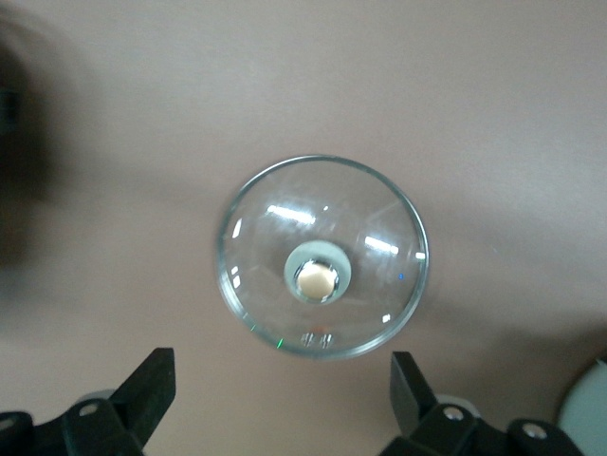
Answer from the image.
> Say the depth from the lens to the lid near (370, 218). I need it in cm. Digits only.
40.6
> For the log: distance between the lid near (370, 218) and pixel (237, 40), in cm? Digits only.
23.3
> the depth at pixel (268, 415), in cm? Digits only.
48.1
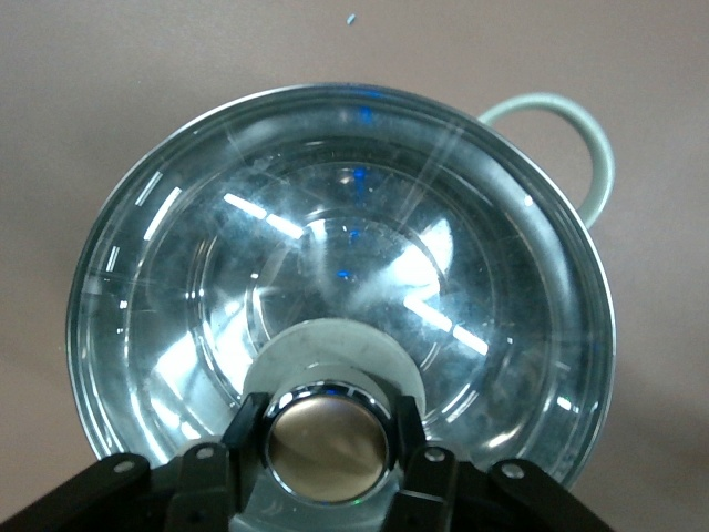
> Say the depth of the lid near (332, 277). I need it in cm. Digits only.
29.5
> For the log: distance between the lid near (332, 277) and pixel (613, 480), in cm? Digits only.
29.0
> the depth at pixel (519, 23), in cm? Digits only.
28.6
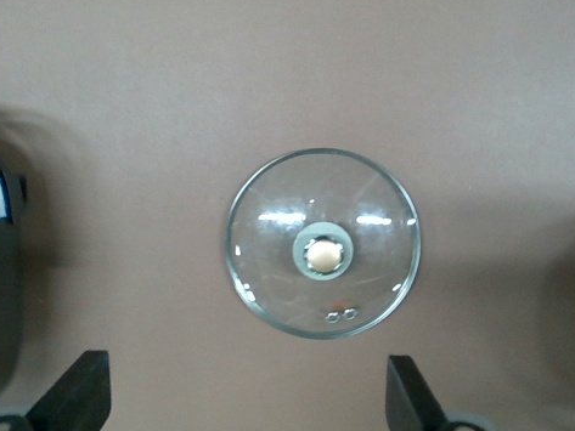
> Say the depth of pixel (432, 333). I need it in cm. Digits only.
60.4
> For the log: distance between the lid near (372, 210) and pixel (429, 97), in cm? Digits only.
15.3
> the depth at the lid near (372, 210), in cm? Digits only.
58.4
